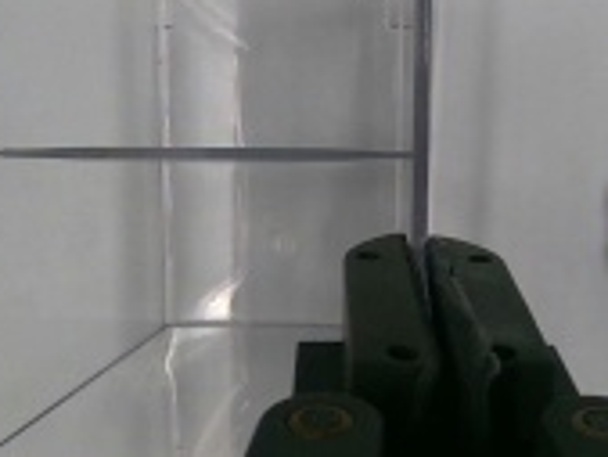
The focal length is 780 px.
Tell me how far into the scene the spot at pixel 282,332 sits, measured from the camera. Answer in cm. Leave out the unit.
21
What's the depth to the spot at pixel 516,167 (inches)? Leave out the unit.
7
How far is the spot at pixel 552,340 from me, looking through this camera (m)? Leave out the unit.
0.18
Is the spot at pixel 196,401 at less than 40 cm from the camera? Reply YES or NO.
YES.
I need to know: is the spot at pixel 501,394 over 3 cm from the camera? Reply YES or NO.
YES.
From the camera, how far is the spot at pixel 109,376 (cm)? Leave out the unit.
22
